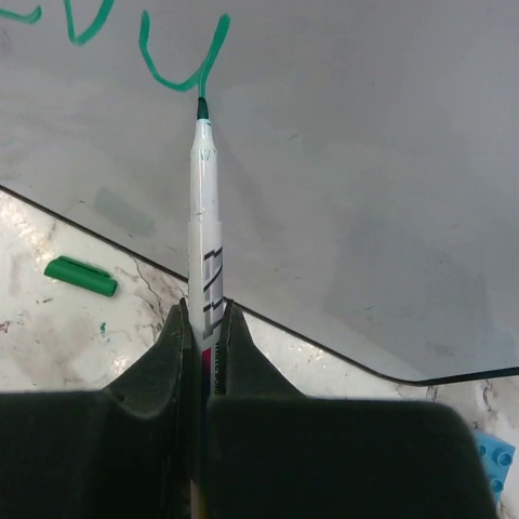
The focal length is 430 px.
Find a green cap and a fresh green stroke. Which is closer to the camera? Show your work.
Green cap: pixel (65, 269), depth ~ 25.2 cm
Fresh green stroke: pixel (199, 78), depth ~ 11.9 cm
Depths: 11.9 < 25.2
Closer: fresh green stroke
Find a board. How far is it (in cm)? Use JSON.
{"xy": [394, 135], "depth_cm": 10.8}
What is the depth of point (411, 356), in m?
0.224
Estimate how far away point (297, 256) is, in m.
0.183
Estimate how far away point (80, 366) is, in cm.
26.1
